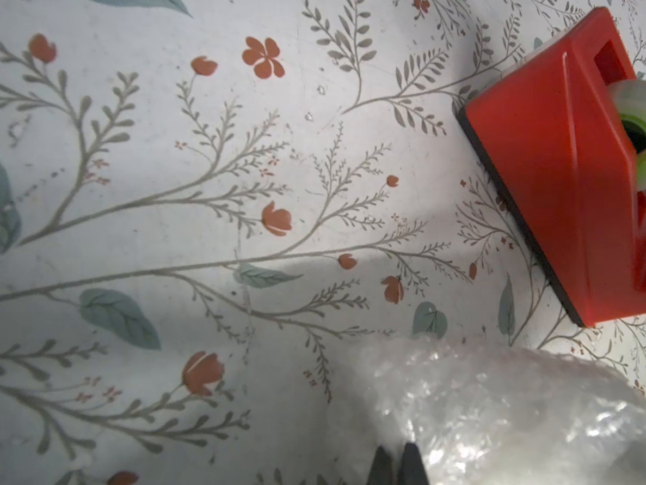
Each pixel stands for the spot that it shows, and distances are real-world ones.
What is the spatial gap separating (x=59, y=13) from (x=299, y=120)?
0.242 feet

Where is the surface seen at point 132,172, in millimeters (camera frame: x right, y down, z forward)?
(-56, -20, 125)

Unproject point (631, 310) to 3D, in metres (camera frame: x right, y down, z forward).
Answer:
(0.176, 0.036, 0.179)

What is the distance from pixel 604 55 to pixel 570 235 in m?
0.09

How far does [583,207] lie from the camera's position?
167mm

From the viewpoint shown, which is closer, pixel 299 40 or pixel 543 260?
pixel 299 40

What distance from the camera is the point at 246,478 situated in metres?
0.12

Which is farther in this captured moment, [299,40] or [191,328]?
[299,40]

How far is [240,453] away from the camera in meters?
0.12

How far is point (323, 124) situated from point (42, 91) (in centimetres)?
8.6

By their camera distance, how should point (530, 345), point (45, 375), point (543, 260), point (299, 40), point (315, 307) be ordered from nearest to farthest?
point (45, 375)
point (315, 307)
point (299, 40)
point (530, 345)
point (543, 260)

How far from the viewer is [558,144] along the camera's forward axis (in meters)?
0.16

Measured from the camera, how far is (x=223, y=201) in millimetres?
134

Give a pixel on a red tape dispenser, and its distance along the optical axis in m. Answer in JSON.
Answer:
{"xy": [568, 173], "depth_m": 0.163}

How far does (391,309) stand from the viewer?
0.15 meters

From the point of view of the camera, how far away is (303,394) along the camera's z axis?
0.432 ft

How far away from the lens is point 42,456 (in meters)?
0.10

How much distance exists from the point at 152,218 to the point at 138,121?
29 mm

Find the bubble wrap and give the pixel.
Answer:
[523,438]
